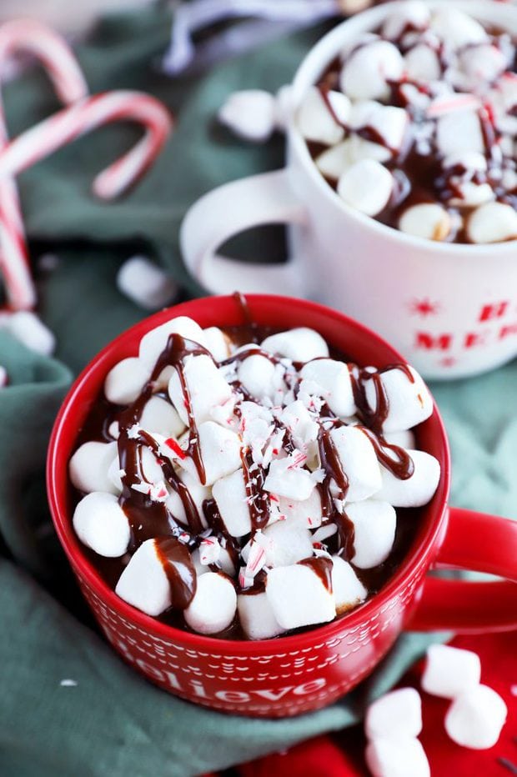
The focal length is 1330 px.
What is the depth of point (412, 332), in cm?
41.4
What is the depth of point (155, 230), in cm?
46.0
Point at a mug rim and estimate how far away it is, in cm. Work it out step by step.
Position in the image: (197, 638)
Edge pixels: (50, 441), (427, 564)
Size in pixels = sqrt((427 - 50)^2 + (564 - 441)^2) = 397 px
Actual size: about 9.7 cm
Distance = focal length * actual size / size in pixels = 1330 * 9.7 / 397 = 32.5 cm
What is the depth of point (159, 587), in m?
0.32
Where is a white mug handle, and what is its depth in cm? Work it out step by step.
Position in the image: (234, 220)
Edge pixels: (209, 290), (276, 170)
Size in pixels = sqrt((276 - 209)^2 + (290 - 170)^2) = 137 px
Actual size: about 4.3 cm
Distance = focal length * actual size / size in pixels = 1330 * 4.3 / 137 = 41.7 cm
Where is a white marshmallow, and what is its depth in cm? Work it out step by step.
Position in the image: (145, 581)
Edge pixels: (142, 543), (149, 614)
Size in pixels = sqrt((149 - 142)^2 + (614 - 543)^2) = 71 px
Actual size: about 1.7 cm
Distance = focal length * actual size / size in pixels = 1330 * 1.7 / 71 = 31.8 cm
